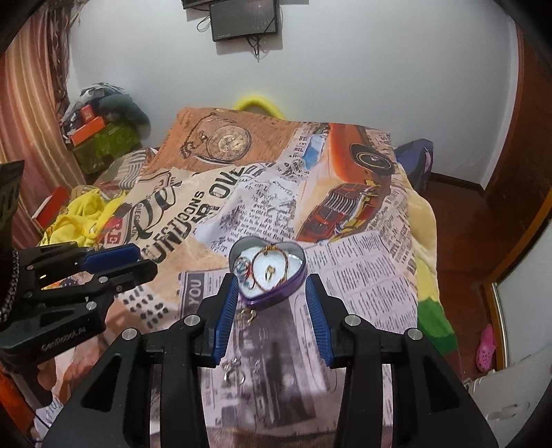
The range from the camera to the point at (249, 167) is 16.5 in.
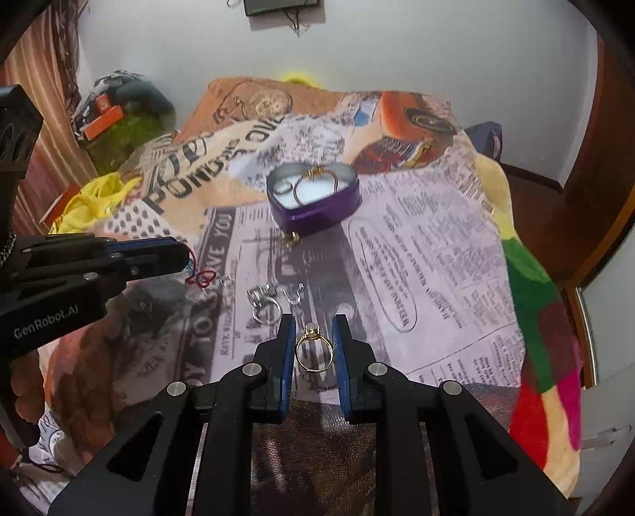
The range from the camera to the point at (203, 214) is 10.3 in.
